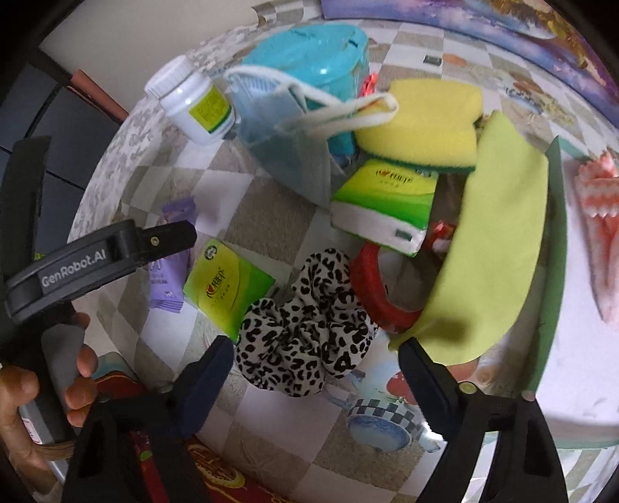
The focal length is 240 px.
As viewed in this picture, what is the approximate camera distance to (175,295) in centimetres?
16.1

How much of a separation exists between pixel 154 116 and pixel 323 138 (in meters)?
0.430

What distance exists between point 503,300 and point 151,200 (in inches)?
13.51

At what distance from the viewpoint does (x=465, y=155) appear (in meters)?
0.100

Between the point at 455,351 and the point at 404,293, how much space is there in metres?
0.048

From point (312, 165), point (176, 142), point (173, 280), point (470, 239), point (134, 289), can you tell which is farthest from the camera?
point (176, 142)

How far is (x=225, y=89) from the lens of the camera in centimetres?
24.1

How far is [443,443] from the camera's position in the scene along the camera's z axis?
110 mm

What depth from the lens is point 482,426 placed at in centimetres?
4.5

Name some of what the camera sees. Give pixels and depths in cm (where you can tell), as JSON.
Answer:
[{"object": "face mask", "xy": [286, 128], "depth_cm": 10.0}, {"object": "tray", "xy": [557, 240]}, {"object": "red band", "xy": [379, 293]}, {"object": "leopard-print scrunchie", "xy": [309, 329], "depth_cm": 12.7}, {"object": "yellow sponge", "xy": [425, 120], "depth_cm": 10.9}, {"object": "lime-green cloth", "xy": [499, 240], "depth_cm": 9.9}]

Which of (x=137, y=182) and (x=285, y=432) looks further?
(x=137, y=182)

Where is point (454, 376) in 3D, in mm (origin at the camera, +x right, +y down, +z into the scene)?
(88, 65, 119)

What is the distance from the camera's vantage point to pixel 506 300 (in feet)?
0.324

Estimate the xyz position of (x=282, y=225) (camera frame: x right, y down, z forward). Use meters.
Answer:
(-0.023, -0.034, 0.169)

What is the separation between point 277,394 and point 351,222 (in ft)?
0.398

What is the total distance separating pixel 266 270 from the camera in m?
0.166

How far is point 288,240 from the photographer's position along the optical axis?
0.543 feet

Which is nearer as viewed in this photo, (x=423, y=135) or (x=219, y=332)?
(x=423, y=135)
